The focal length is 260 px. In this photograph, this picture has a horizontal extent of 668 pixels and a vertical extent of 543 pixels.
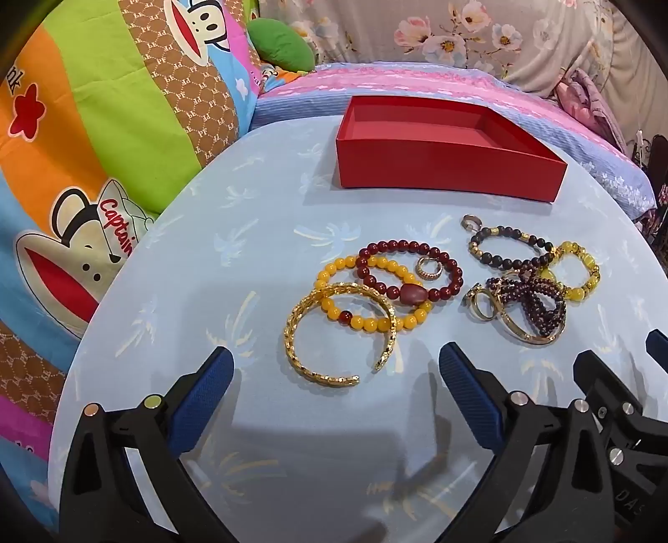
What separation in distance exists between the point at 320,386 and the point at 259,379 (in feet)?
0.108

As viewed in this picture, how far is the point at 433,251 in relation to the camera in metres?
0.166

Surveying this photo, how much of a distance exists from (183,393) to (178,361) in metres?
0.079

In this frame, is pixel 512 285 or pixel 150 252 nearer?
pixel 512 285

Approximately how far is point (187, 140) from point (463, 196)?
369 millimetres

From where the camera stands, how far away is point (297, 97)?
46.8 centimetres

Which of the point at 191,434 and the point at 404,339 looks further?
the point at 404,339

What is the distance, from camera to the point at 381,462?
9.0 cm

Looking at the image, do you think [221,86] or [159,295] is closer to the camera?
[159,295]

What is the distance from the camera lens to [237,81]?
39.3 cm

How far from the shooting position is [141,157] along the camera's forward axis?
9.21 inches

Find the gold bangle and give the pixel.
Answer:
(334, 334)

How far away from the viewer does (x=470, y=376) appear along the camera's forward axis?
7.8 centimetres

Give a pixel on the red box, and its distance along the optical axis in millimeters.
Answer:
(447, 167), 200 millimeters

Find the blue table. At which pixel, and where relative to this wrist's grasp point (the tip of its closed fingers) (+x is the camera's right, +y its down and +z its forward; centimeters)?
(251, 251), offset (-6.3, -5.0, 5.9)

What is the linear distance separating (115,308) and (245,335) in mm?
141

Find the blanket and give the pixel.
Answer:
[84, 125]

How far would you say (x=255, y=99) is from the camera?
1.555ft

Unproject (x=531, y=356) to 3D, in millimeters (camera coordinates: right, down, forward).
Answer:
(115, 50, 111)

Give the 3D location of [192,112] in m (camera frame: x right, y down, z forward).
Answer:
(-0.219, -0.246, 0.296)

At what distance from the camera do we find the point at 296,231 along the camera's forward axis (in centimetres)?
20.0
